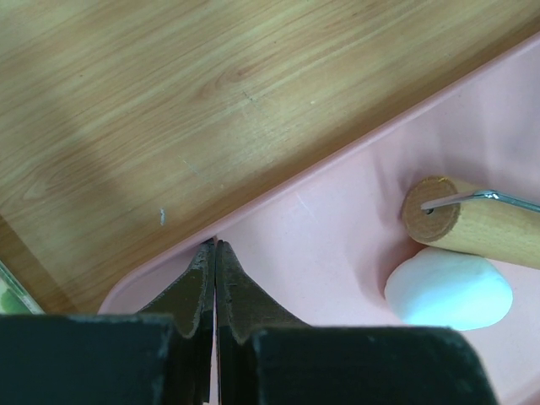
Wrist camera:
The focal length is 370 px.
TCP lateral offset to the wooden roller at pixel [487, 228]: right by 11.0 centimetres
lateral correction for the dough at pixel [447, 290]: right
left/right shift for the thin metal rod at pixel [482, 194]: right by 10.5 centimetres
estimated depth of the dough at pixel [447, 290]: 15.3 centimetres
